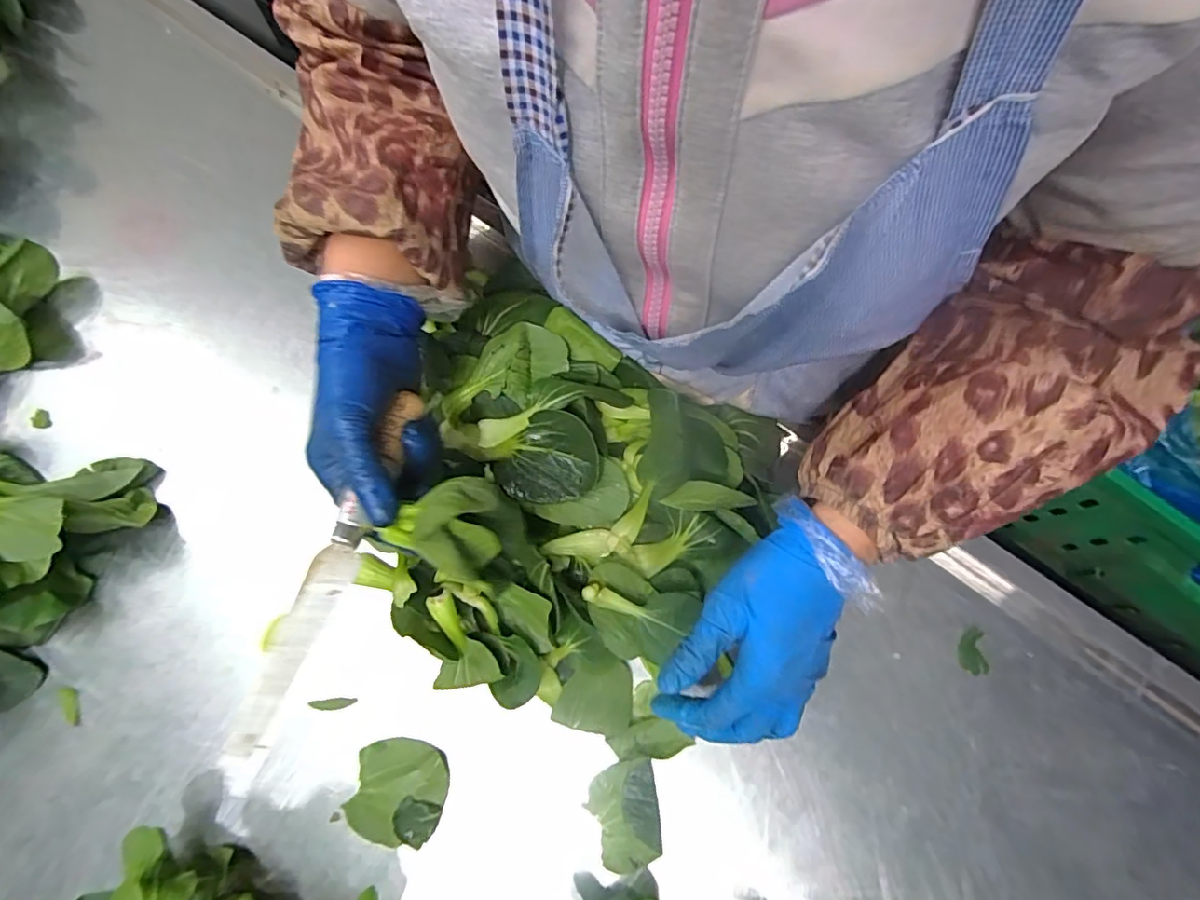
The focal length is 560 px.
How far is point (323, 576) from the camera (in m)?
0.280
